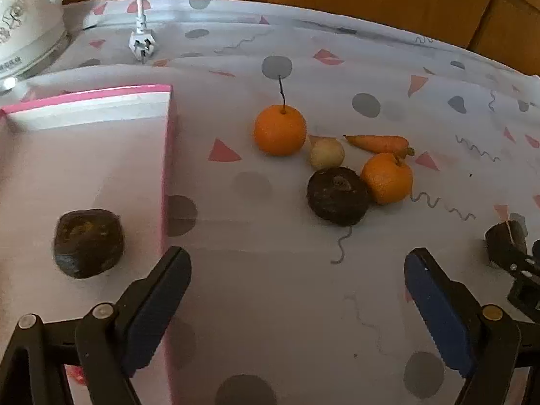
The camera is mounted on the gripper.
Prompt: Which way should the gripper drift, left or right, to bump into the pink-rimmed white tray located at (51, 157)?
A) left
B) right
Response: A)

Prompt: If this photo were printed on thin paper and viewed from the front, which side would the carrot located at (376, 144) be on, left or right?
A) right
B) left
Response: A)

